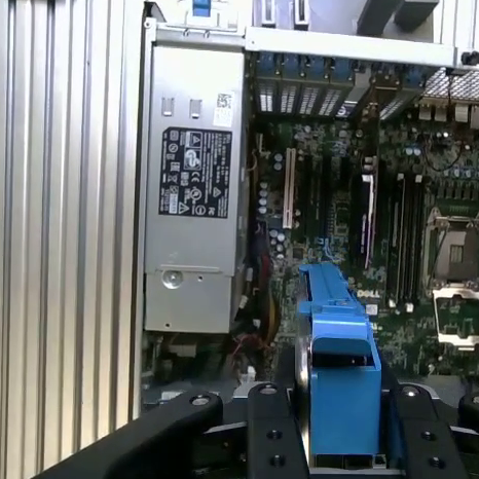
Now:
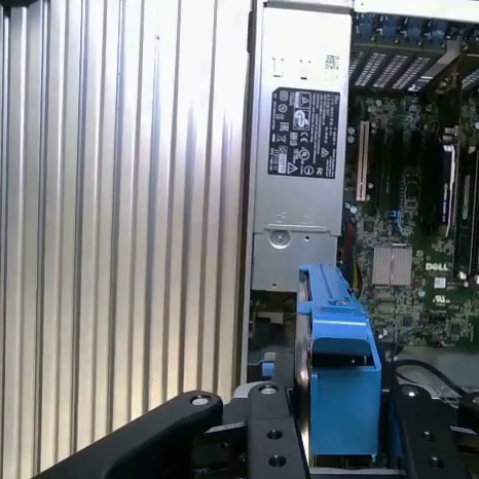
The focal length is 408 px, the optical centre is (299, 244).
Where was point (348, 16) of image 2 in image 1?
[240, 55]
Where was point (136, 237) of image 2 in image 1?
[65, 264]
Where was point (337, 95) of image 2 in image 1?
[229, 134]
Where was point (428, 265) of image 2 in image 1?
[359, 292]
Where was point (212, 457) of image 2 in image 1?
on the gripper
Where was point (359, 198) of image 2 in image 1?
[285, 226]
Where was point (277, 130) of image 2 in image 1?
[167, 170]
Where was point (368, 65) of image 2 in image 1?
[284, 95]
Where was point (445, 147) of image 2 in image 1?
[364, 177]
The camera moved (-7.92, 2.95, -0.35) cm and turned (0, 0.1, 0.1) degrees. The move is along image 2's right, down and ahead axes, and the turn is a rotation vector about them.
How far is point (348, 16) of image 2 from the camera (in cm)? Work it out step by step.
Same point in image 1: (240, 55)
Lens distortion: small
Corrected for the turn = (240, 55) rotated by (0, -0.1, -0.1) degrees = (239, 55)
Parallax in x = 239 - 348 = -109 px
Pixels from centre = 239 - 299 = -60 px
Depth = (focal length * move right - pixels from centre * move ahead) / parallax = (408 * (-7.92) - (-60) * (-0.35)) / (-109) = (-3231.36 - 21) / (-109) = -3252.36 / (-109) = 29.8 cm
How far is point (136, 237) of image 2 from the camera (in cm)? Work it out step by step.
Same point in image 1: (65, 264)
Lens distortion: small
Corrected for the turn = (65, 264) rotated by (0, -0.1, -0.1) degrees = (64, 264)
Parallax in x = 64 - 136 = -72 px
Pixels from centre = 64 - 299 = -235 px
Depth = (focal length * move right - pixels from centre * move ahead) / parallax = (408 * (-7.92) - (-235) * (-0.35)) / (-72) = (-3231.36 - 82.25) / (-72) = -3313.61 / (-72) = 46.0 cm
